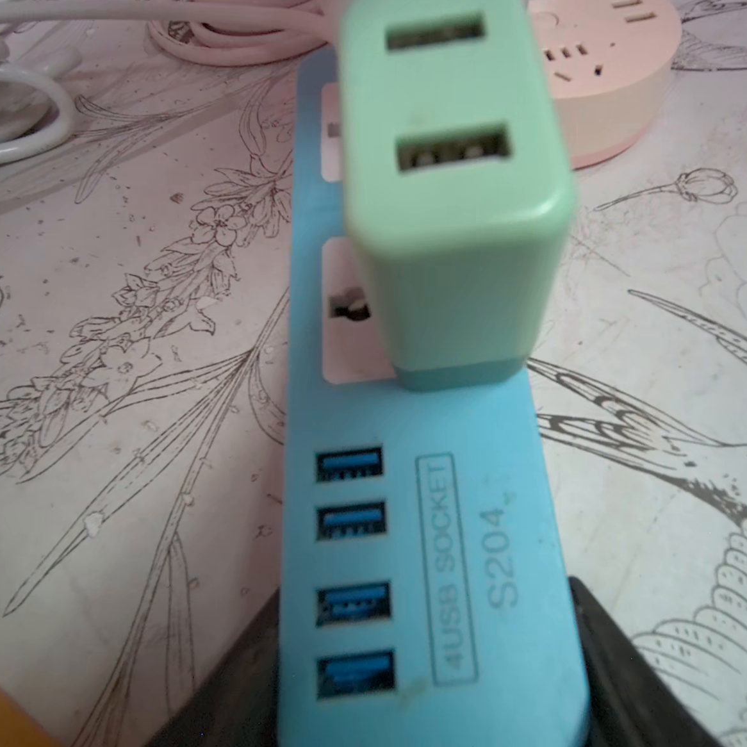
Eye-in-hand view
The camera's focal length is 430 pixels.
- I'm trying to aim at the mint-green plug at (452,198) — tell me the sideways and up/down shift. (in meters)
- right: 0.002m, then up: 0.081m
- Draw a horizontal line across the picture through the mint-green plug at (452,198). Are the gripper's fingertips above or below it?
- below
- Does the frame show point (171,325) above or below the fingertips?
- above
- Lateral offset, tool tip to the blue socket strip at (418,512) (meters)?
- left: 0.003m
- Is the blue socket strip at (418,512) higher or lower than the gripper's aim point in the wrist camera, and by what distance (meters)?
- up: 0.037m
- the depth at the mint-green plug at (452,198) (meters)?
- approx. 0.046m
